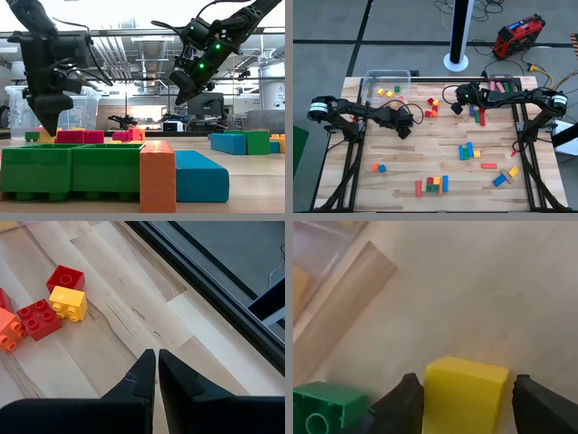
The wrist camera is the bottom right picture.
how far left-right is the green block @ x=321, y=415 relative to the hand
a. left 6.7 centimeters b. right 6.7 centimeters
a

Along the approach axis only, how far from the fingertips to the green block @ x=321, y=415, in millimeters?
12 millimeters.

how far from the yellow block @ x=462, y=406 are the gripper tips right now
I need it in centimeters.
0.8 centimeters.

